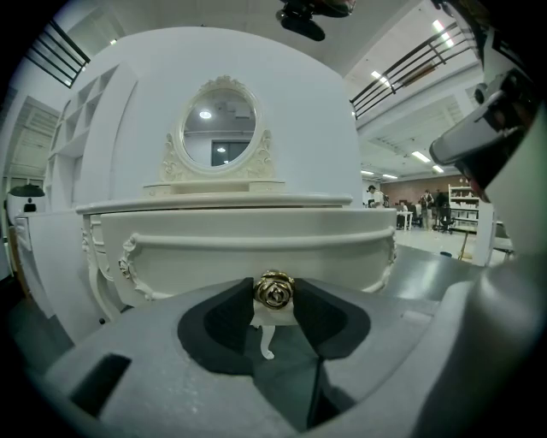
Could you estimate how far pixel <181, 197> is from the camera? Reply in plain English. Answer: It's 269 millimetres away.
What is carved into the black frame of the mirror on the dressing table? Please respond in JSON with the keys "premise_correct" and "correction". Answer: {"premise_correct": false, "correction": "The frame of the mirror is not black; it is white or cream, with ornate carved decoration."}
Measure the straight-line distance from pixel <181, 197> to the gold rose-shaped knob near <275, 292>. Reply in plain English. Answer: 305 millimetres
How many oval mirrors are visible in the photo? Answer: One oval mirror.
please estimate depth for pixel <203, 275>
Reply in plain English. Answer: Maybe 112 millimetres.
depth of the gold rose-shaped knob near <275, 292>
Reply in plain English. Answer: It's roughly 97 millimetres from the lens.
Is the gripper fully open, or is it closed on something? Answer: The gripper is closed on the rose-shaped knob.
